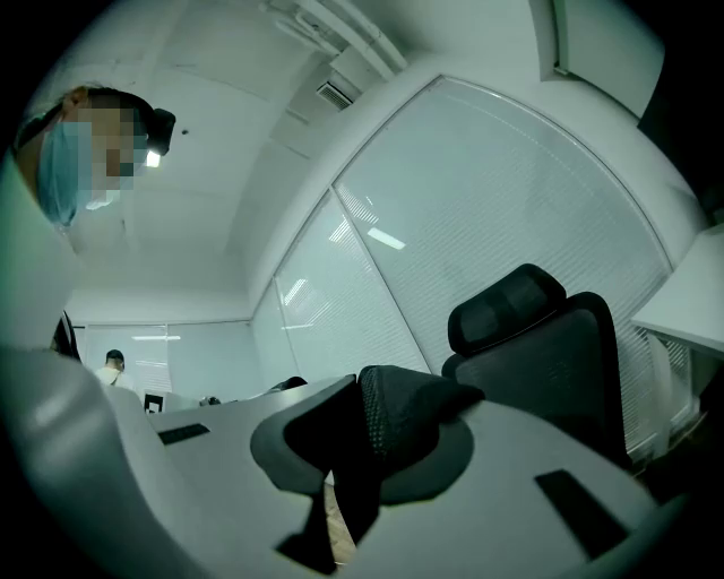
depth of the surface at [293, 335] ... 1.51m.
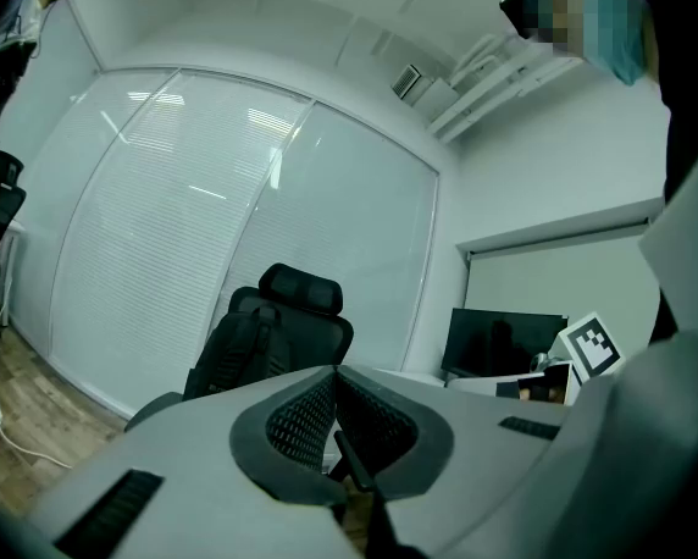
depth of the surface at [460, 161] ... 1.61m.
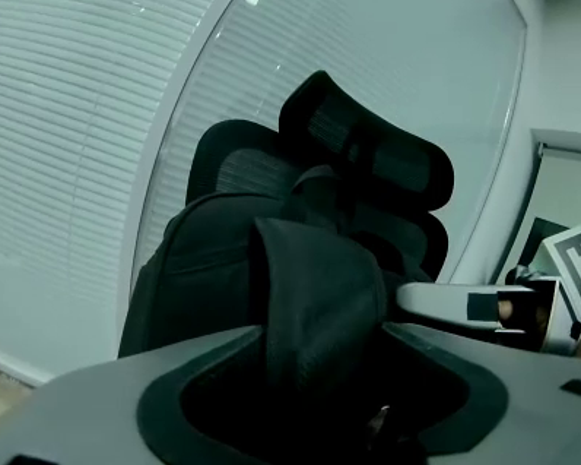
depth of the surface at [523, 201] ... 0.88m.
